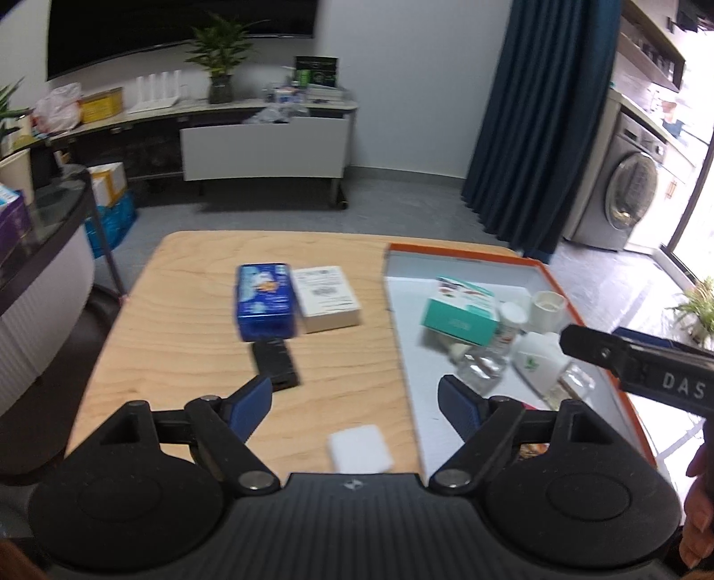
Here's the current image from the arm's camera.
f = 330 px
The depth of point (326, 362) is 314 mm.
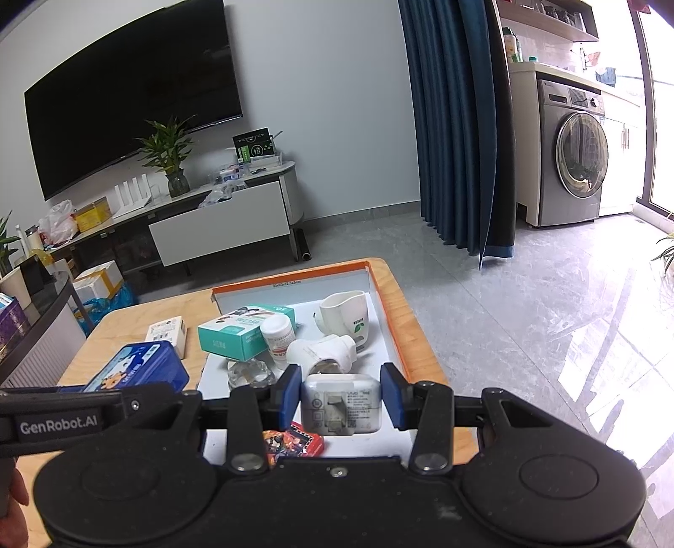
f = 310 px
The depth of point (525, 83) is 1084 mm.
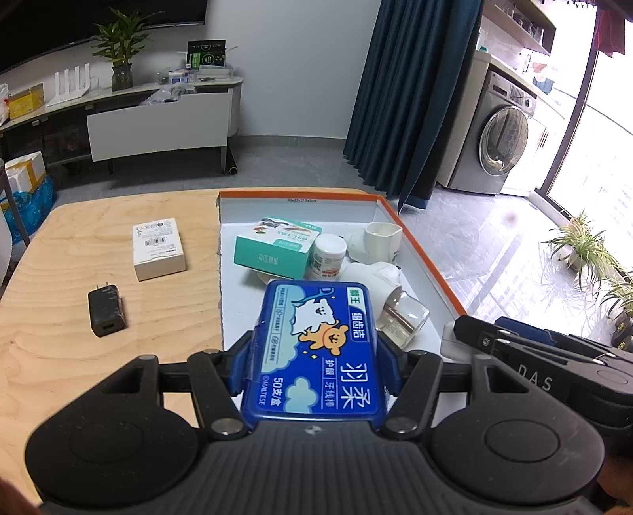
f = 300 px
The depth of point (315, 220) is 415 mm.
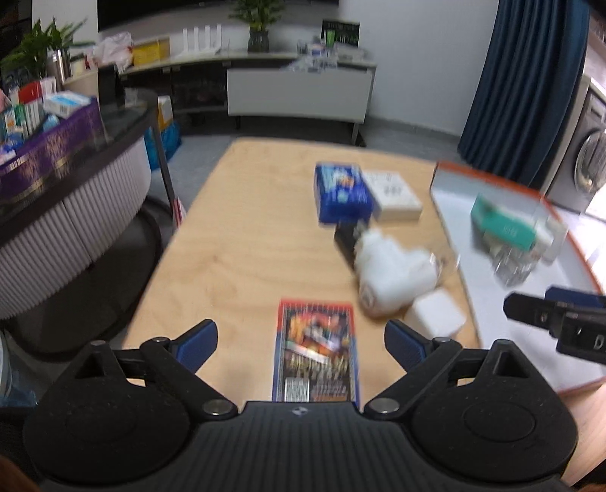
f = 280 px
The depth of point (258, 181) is 368 mm.
